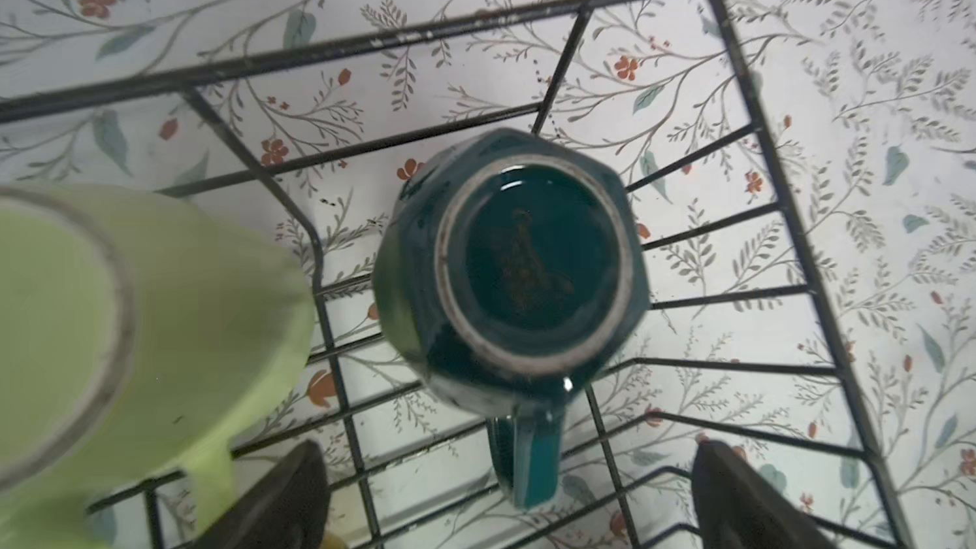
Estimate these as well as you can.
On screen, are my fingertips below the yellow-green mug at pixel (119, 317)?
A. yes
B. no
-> A. yes
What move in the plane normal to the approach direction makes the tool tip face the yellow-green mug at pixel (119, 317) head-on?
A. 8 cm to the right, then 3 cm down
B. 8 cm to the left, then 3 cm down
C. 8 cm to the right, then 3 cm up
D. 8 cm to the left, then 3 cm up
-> D. 8 cm to the left, then 3 cm up
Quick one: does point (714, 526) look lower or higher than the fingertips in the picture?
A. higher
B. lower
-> B. lower
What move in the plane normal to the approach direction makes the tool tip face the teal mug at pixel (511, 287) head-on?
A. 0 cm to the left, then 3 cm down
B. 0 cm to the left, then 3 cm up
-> B. 0 cm to the left, then 3 cm up
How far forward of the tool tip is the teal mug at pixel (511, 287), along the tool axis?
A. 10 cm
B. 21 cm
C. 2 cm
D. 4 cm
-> C. 2 cm
